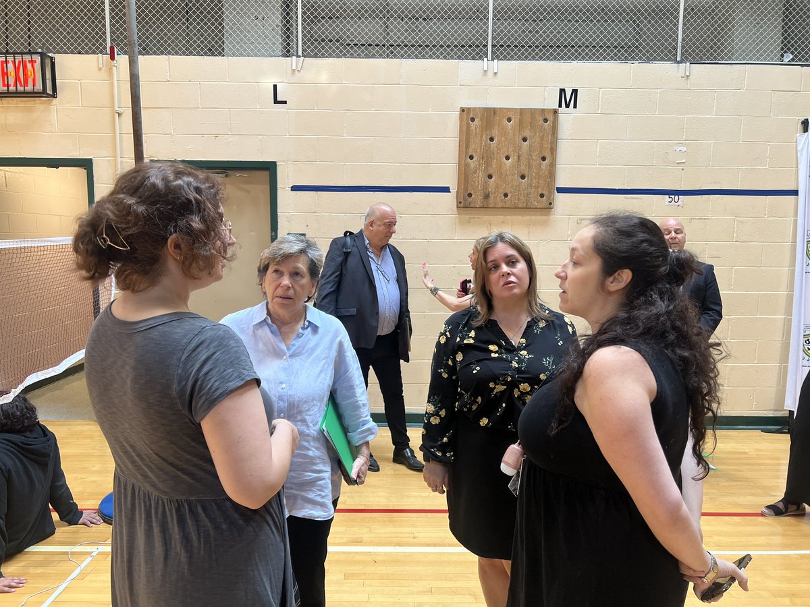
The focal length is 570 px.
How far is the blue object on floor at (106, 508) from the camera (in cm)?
317.7
